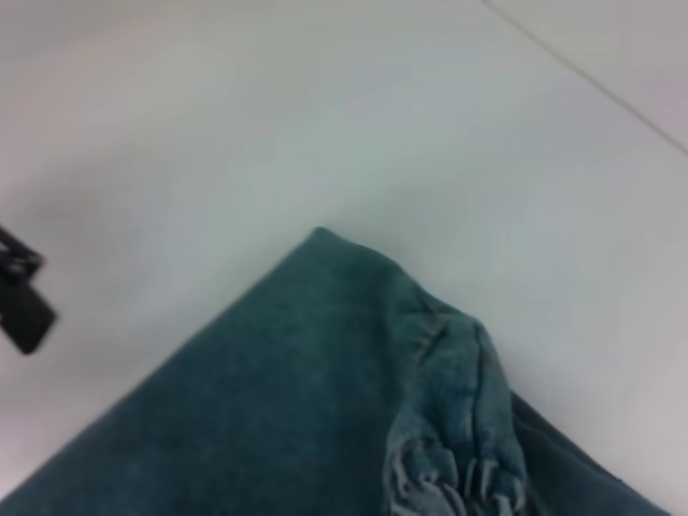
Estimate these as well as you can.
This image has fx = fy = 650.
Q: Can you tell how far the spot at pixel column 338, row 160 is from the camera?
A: approx. 421 mm
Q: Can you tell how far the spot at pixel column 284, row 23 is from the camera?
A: approx. 521 mm
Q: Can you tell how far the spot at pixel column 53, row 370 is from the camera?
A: approx. 341 mm
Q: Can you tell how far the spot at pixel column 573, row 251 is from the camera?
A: approx. 362 mm
